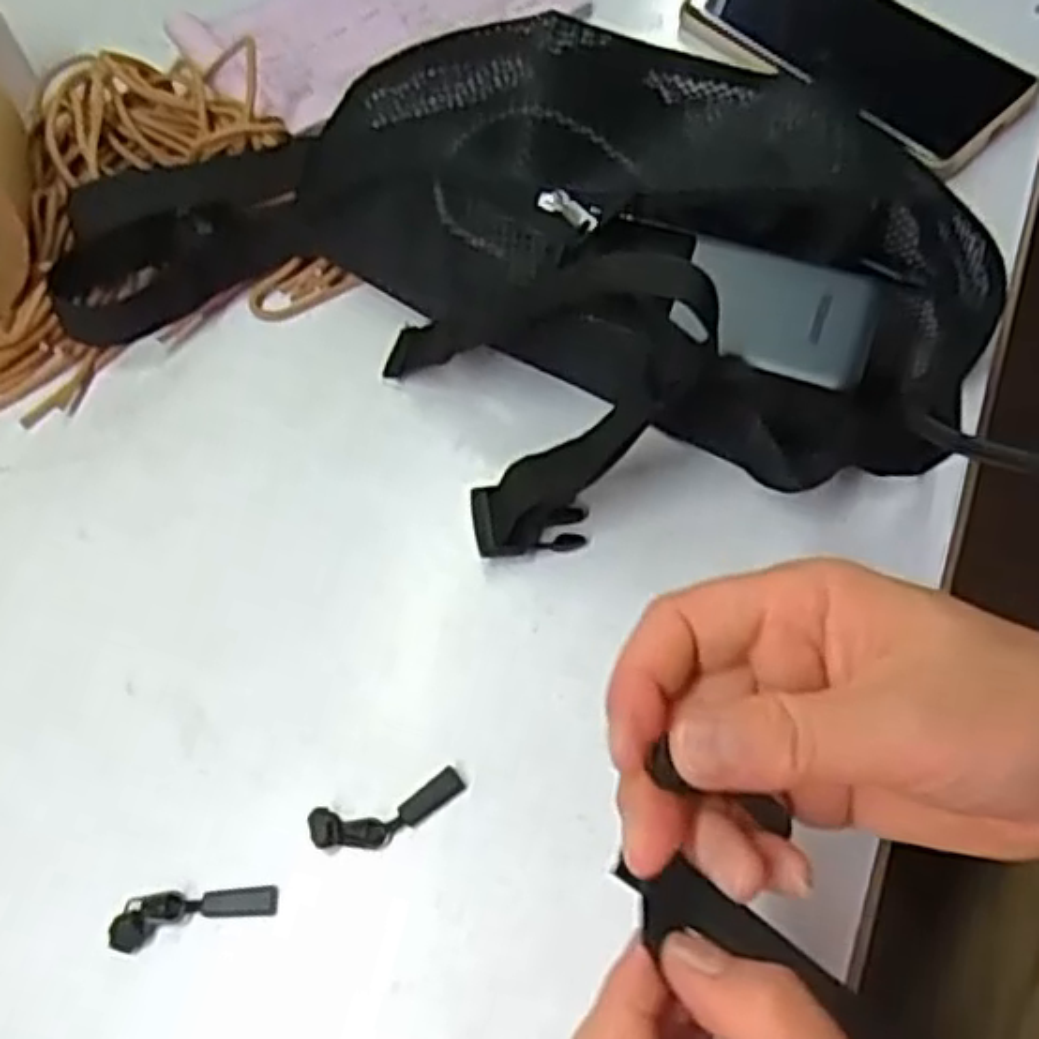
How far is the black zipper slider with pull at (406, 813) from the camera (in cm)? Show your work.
Edge pixels: (310, 838), (466, 788)
Real span ≈ 5.6 cm
Apparent span = √((466 - 310)² + (838 - 788)²) = 164 px
Focal length ≈ 1090 px
Distance = focal length × real span / apparent span = 1090 × 5.6 / 164 = 37.2 cm
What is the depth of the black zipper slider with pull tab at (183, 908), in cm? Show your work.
Edge pixels: (108, 934), (277, 888)
Real span ≈ 5.9 cm
Apparent span = √((277 - 108)² + (934 - 888)²) = 175 px
Distance = focal length × real span / apparent span = 1090 × 5.9 / 175 = 36.7 cm
